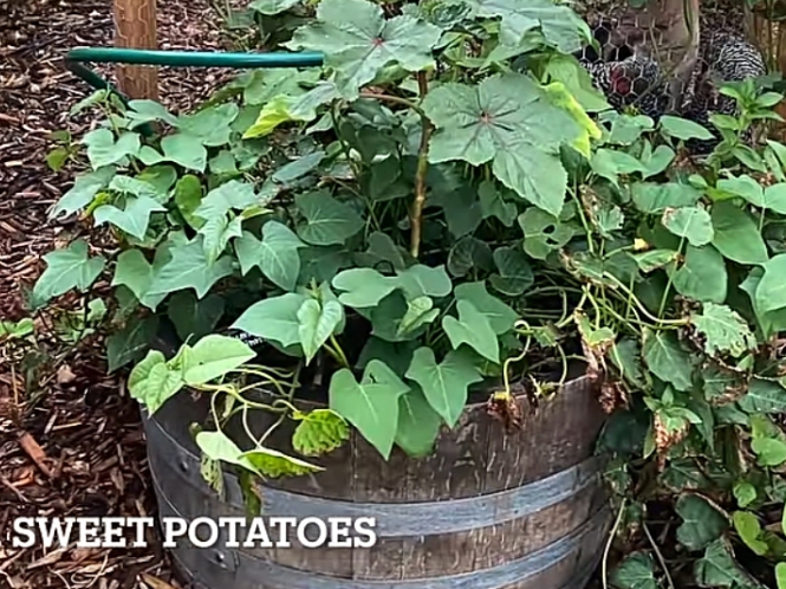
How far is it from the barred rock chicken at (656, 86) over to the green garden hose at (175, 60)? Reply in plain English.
From the barred rock chicken at (656, 86) to the green garden hose at (175, 60) it is 4 ft.

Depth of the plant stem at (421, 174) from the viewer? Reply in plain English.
Looking through the camera, the plant stem at (421, 174) is about 8 ft away.

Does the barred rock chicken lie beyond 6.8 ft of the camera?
Yes.

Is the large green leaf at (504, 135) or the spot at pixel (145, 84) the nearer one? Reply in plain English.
Between the large green leaf at (504, 135) and the spot at pixel (145, 84), the lens is nearest to the large green leaf at (504, 135).

